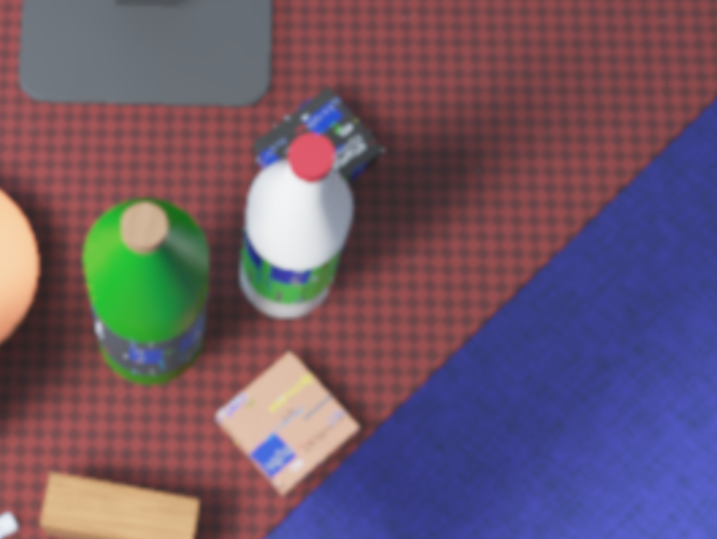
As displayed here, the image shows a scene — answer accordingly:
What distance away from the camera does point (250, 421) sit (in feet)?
4.632

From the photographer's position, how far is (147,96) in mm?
1496

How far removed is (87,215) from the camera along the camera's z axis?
1.473 meters

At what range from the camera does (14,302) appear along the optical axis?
142.3cm

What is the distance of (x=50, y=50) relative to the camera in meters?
1.499

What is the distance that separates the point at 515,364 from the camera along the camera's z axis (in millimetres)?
2459

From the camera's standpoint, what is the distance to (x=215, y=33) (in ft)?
4.978

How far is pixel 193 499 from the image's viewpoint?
4.448ft
